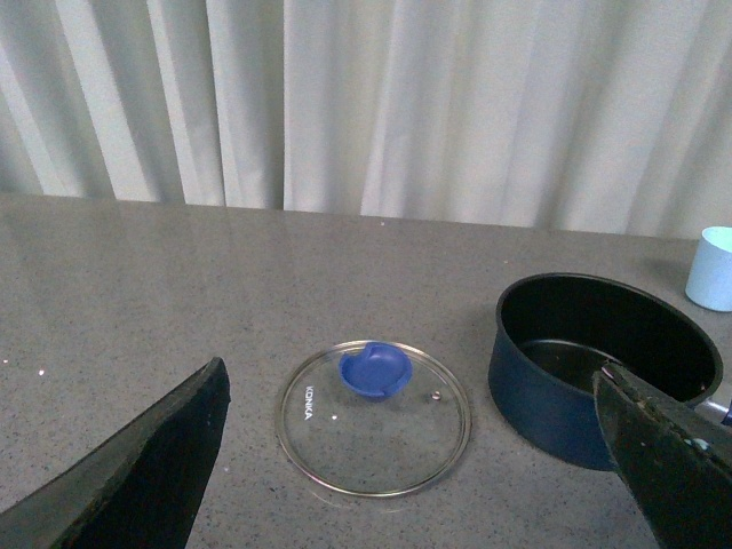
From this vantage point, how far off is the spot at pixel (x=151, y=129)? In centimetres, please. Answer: 73.3 cm
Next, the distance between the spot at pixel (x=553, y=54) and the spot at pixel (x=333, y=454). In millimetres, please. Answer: 560 mm
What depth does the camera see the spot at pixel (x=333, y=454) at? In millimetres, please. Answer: 363 mm
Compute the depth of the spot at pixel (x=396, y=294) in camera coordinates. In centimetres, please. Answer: 55.9 cm
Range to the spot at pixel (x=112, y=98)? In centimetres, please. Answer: 68.3 cm
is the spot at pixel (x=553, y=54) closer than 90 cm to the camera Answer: yep
